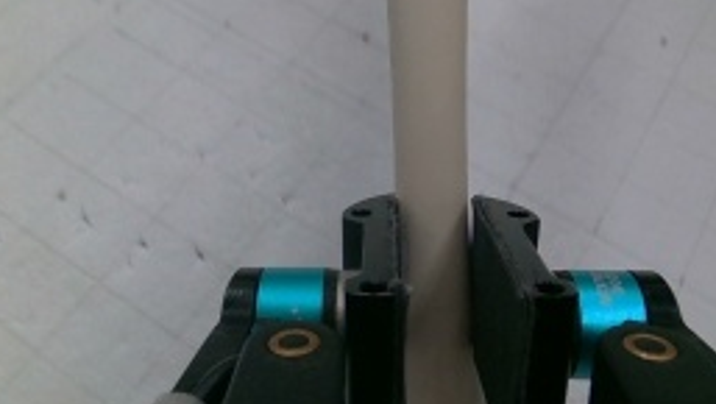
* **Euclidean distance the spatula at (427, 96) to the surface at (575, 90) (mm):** 96
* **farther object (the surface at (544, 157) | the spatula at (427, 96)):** surface at (544, 157)
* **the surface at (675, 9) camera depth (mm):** 190
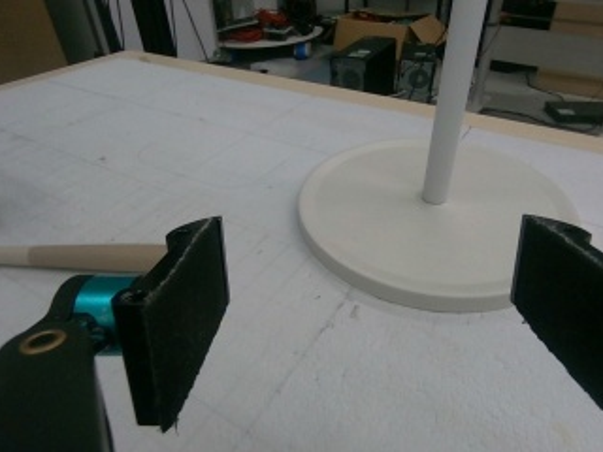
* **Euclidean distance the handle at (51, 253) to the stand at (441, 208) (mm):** 271
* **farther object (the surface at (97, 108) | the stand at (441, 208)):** surface at (97, 108)
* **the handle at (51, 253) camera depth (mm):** 279
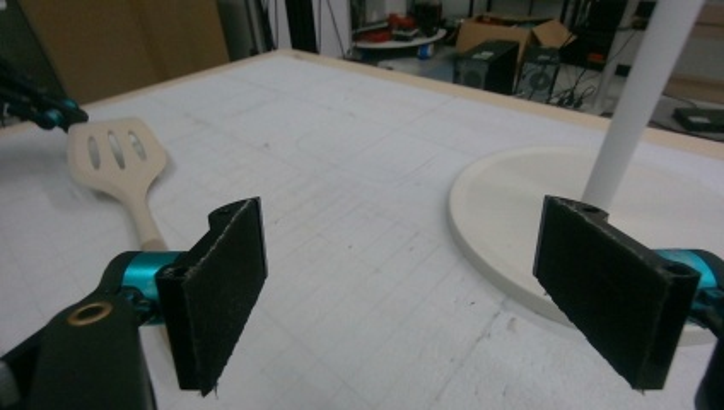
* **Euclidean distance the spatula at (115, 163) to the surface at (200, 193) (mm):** 90
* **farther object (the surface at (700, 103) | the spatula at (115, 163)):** surface at (700, 103)
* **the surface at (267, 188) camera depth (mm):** 339
